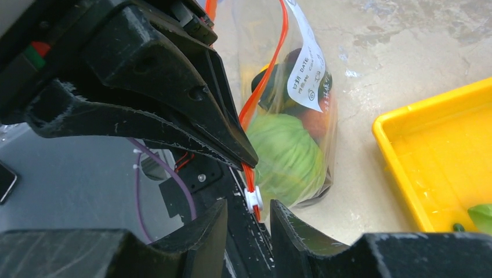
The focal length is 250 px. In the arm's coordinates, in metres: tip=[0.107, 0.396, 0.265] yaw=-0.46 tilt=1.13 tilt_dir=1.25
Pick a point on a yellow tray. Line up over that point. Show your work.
Yellow tray: pixel (433, 134)
Spot straight below the gripper: (249, 205)
Gap right in the picture ≈ 0.204 m
Gap up in the picture ≈ 0.117 m
Picture right, in the arm's axes = (cos(yaw), sin(yaw)) = (cos(-0.46), sin(-0.46)) = (0.896, -0.444)
Picture up, in the arm's axes = (-sin(yaw), cos(yaw)) = (0.444, 0.896)
Move = gap right × picture right + gap up × picture up = 0.204 × (0.896, -0.444) + 0.117 × (0.444, 0.896) = (0.235, 0.014) m
Target = tip + move = (0.107, 0.396) + (0.235, 0.014) = (0.342, 0.410) m
Distance to move = √(0.235² + 0.014²) = 0.235 m
Lined up to begin with (within 0.02 m)? 0.235 ≥ 0.02, so no
